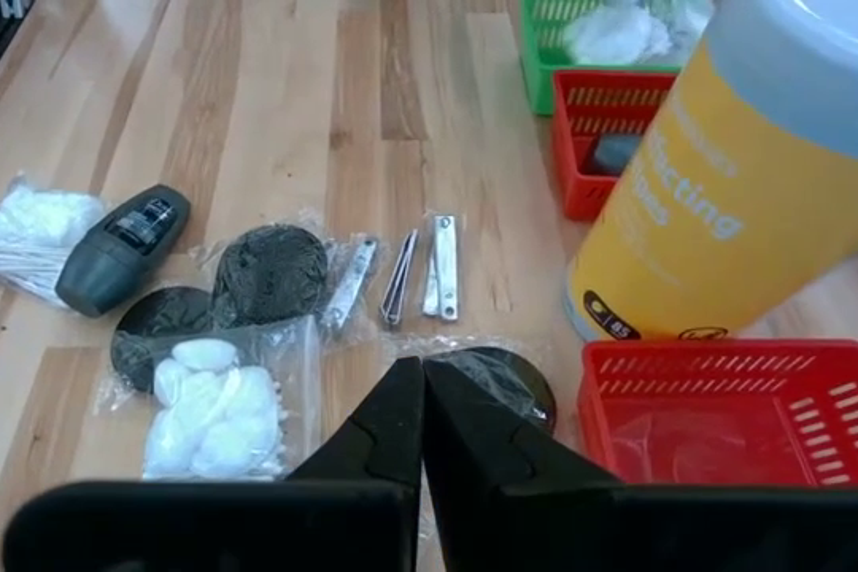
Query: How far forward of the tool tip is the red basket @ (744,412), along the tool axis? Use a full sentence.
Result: Projected onto the approach axis, the distance from the fingertips to the red basket @ (744,412) comes to 17 cm.
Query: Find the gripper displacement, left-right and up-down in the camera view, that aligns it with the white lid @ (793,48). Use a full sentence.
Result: Relative to where the gripper currently aims, the white lid @ (793,48) lies 12 cm right and 7 cm up.
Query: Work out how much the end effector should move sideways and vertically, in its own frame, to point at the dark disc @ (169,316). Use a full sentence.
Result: The in-plane displacement from the gripper axis to the dark disc @ (169,316) amounts to 14 cm left and 8 cm down.
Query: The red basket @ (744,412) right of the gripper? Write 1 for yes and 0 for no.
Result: 1
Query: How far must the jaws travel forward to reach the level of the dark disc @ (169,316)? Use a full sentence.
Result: The approach depth from the fingertips to the dark disc @ (169,316) is about 21 cm.
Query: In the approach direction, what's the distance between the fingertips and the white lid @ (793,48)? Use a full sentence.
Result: Ignoring sideways offset, the white lid @ (793,48) is ahead of the fingertips along the gripper's axis by 8 cm.
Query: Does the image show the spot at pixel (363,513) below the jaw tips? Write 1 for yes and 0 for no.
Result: 1.
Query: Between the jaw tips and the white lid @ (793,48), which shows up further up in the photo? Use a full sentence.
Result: The white lid @ (793,48) is further up in the photo.
